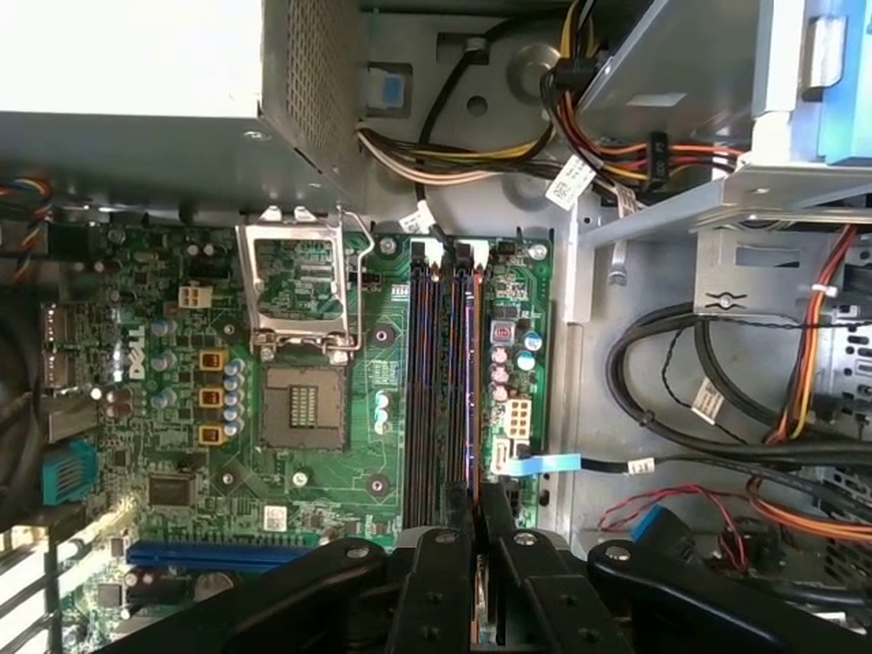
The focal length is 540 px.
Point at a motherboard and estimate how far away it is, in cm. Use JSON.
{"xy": [250, 448], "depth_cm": 26.9}
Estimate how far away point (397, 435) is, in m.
0.267
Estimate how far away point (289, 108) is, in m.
0.136
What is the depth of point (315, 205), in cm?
22.5
